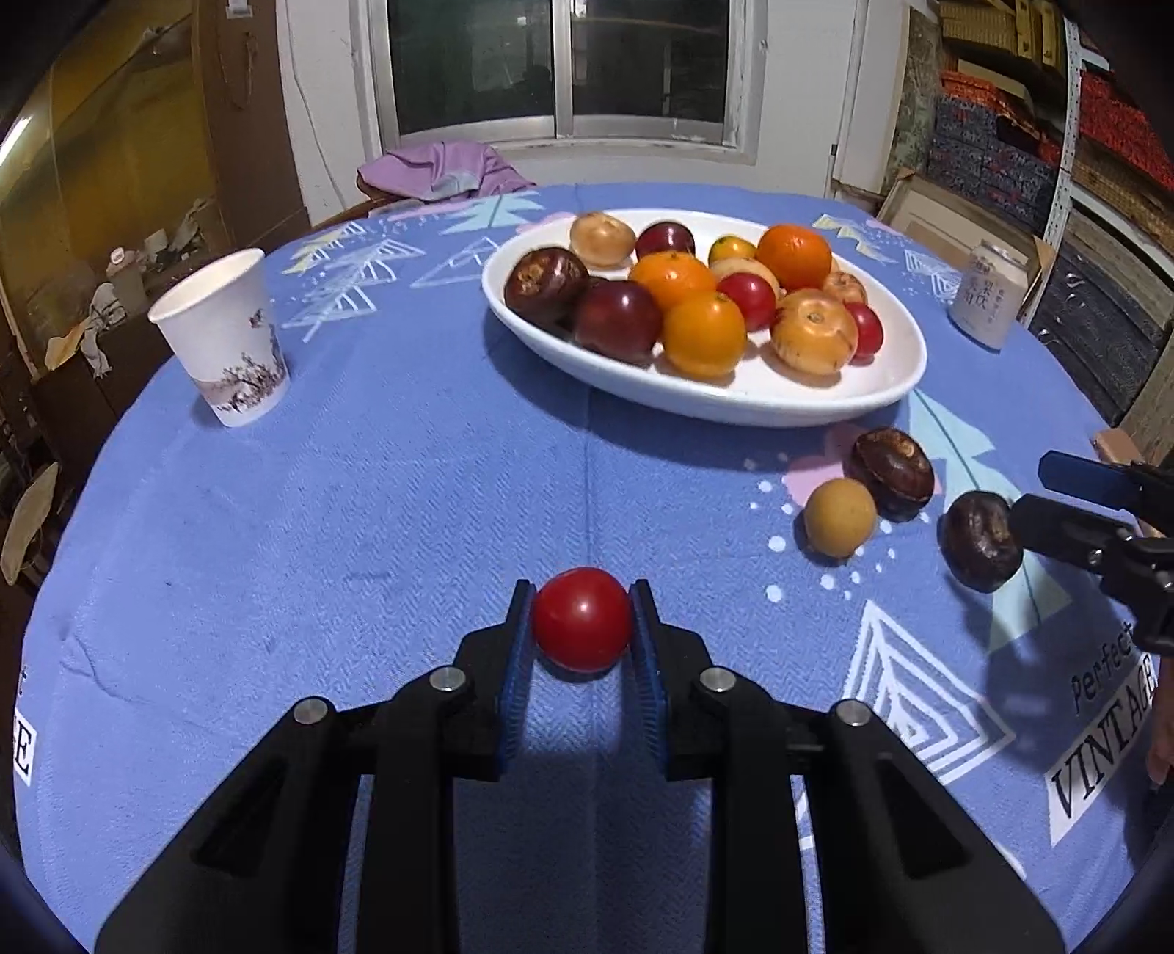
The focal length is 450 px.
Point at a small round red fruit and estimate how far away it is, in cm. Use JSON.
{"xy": [581, 618], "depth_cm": 10.9}
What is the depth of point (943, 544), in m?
0.146
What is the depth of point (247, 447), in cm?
18.7
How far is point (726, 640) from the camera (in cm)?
12.8
